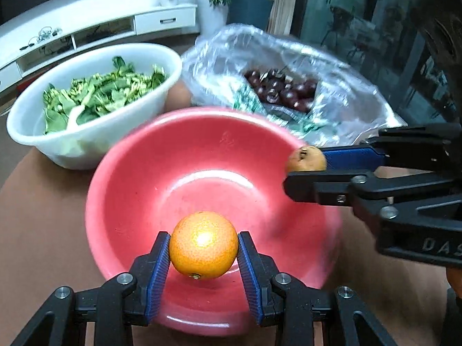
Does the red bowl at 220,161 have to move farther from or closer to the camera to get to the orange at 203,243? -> closer
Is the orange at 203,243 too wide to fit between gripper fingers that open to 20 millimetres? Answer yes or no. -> Yes
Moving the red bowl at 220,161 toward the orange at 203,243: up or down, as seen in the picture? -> down
